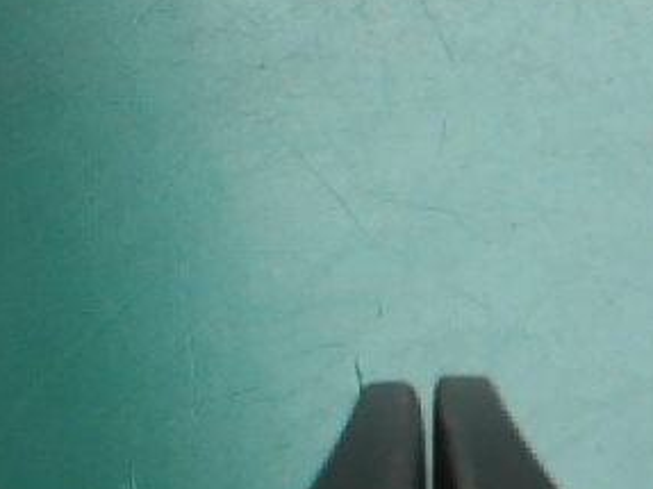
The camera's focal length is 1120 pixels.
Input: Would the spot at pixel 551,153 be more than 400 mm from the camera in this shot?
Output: no
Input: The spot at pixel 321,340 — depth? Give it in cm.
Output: Estimated at 25.5 cm.
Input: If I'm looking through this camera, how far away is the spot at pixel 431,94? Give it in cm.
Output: That's 27.8 cm.
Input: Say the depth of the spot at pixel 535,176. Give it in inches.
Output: It's roughly 10.5 in from the lens.
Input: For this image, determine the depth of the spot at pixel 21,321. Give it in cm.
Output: Somewhere near 26.0 cm.
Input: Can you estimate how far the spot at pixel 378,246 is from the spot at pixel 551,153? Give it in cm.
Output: Around 4.9 cm.
